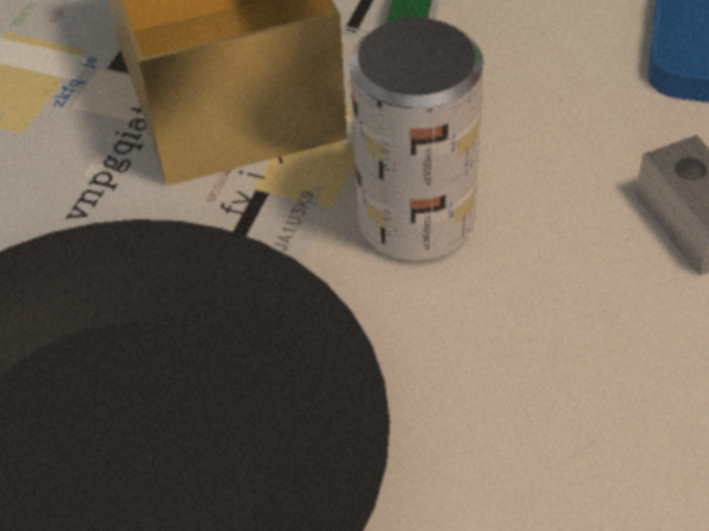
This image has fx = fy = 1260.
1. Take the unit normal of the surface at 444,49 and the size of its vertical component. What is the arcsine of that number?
90 degrees
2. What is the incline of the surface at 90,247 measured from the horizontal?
20 degrees
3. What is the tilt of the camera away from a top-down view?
40 degrees
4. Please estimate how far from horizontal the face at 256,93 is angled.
90 degrees
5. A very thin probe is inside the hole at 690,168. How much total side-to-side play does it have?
0.02m
